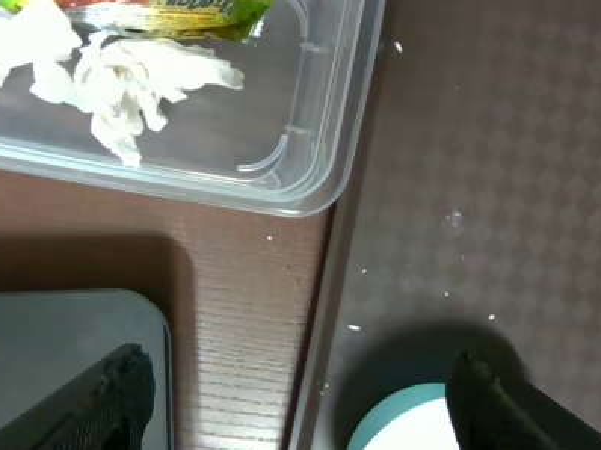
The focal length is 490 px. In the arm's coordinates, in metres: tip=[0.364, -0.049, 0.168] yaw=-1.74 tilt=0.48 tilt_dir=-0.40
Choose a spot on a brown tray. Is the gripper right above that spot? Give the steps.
Brown tray: pixel (554, 242)
Going straight down, the gripper lands at: (257, 263)
Offset right in the image: about 0.174 m
Offset up in the image: about 0.013 m
Image right, in the arm's axes = (cos(yaw), sin(yaw)) = (cos(-1.74), sin(-1.74)) = (-0.168, -0.986)
Image up, in the arm's axes = (-sin(yaw), cos(yaw)) = (0.986, -0.168)
Move = offset right * image right + offset up * image up = 0.174 * (-0.168, -0.986) + 0.013 * (0.986, -0.168) = (-0.016, -0.174) m
Target = tip + move = (0.364, -0.049) + (-0.016, -0.174) = (0.348, -0.223) m
Length of the move = sqrt((-0.016)^2 + (-0.174)^2) = 0.175 m
Lined up (within 0.02 m)? 0.175 >= 0.02, so no
